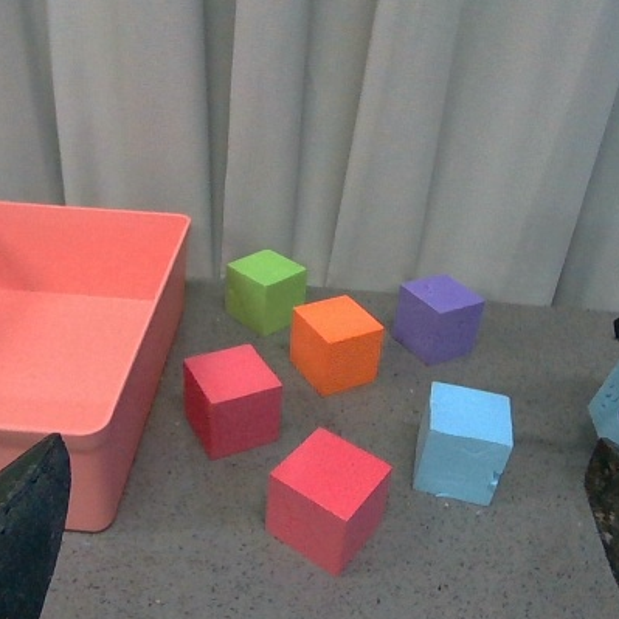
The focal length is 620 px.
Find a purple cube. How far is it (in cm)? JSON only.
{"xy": [438, 320], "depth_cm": 58.4}
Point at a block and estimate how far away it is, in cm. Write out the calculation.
Location: (326, 491)
Endpoints: (293, 547), (358, 449)
Span in the image = √((358 - 293)² + (547 - 449)²) = 118 px
Physical span ≈ 7.9 cm
Distance from the camera = focal length · physical span / span in the image = 620 · 7.9 / 118 = 41.5 cm
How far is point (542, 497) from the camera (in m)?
0.474
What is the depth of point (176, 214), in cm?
62.8
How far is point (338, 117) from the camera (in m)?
0.636
